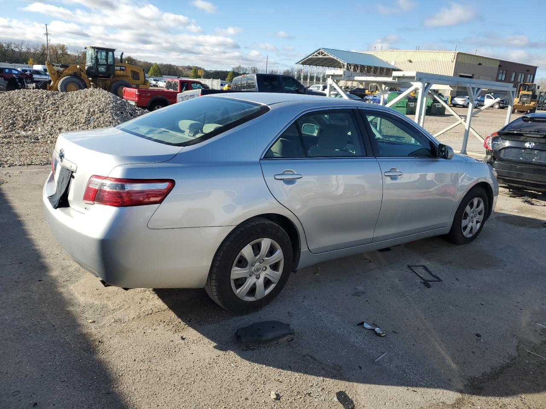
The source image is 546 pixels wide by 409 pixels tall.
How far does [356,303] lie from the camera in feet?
12.2

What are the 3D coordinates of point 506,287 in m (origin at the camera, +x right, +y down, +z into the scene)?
(2.26, 0.80, 4.26)

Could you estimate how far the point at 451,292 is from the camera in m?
4.06

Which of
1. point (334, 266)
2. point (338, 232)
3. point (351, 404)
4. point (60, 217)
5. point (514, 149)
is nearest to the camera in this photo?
point (351, 404)

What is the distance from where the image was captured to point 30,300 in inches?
135

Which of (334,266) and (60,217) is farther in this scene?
(334,266)

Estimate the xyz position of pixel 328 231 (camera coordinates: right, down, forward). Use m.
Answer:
(0.47, 0.22, 3.71)

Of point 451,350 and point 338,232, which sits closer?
point 451,350

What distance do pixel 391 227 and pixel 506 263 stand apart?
1620mm

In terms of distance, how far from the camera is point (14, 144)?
1082cm

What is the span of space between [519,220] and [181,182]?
18.8 ft

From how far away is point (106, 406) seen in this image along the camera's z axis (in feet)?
7.89

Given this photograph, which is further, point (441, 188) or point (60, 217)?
point (441, 188)

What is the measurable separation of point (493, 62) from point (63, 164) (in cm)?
8333

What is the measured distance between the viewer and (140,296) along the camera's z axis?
3660 mm

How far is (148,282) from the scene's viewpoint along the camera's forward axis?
2.93 m

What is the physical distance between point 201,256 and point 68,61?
8705cm

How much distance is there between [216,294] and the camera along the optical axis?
3.17 m

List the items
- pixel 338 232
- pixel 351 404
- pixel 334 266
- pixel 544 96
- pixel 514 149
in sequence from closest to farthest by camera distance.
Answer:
pixel 351 404 → pixel 338 232 → pixel 334 266 → pixel 514 149 → pixel 544 96

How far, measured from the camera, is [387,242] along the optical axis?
429 cm

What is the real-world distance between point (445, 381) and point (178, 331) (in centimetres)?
184

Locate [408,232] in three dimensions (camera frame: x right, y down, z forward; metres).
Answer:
(1.36, 0.28, 4.43)

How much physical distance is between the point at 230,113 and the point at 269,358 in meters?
1.89
